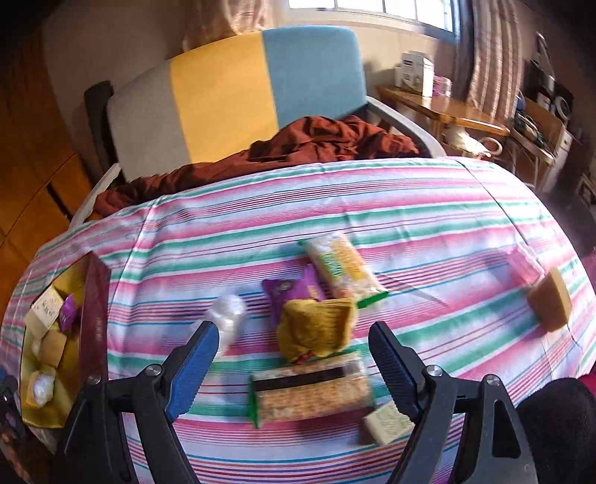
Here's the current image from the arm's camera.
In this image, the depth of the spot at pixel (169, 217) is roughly 36 centimetres.
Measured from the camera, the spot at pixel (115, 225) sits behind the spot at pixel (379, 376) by 20 centimetres.
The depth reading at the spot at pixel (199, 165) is 41 centimetres.
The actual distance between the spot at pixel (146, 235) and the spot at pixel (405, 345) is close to 42 centimetres.
